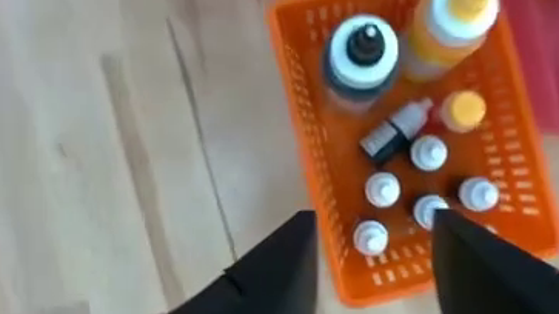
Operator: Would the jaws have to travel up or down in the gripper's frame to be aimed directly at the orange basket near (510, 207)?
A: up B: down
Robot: B
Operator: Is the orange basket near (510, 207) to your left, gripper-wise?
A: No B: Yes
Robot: A
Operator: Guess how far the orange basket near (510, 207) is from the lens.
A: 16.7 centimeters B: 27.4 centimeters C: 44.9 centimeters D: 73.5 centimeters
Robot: B
